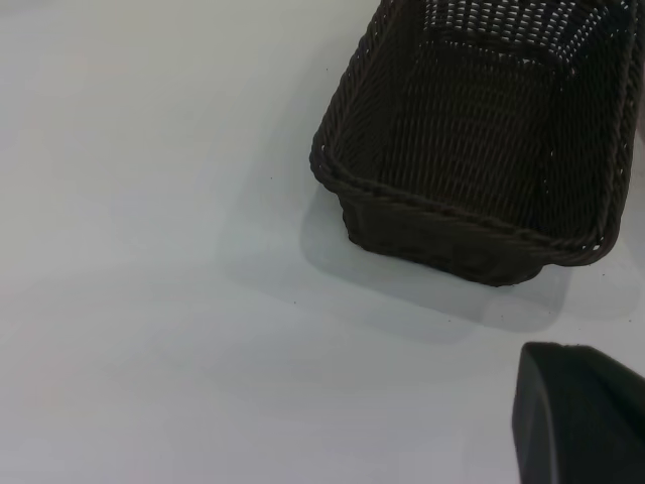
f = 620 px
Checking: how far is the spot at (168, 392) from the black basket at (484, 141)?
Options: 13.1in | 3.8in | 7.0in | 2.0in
13.1in
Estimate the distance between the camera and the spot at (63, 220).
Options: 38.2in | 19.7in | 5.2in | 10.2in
19.7in
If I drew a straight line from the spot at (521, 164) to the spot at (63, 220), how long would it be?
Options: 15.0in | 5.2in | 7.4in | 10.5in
15.0in
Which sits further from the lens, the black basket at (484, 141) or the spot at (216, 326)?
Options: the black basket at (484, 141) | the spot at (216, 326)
the black basket at (484, 141)
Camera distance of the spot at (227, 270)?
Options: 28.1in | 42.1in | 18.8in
18.8in
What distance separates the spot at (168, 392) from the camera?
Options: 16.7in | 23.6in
16.7in
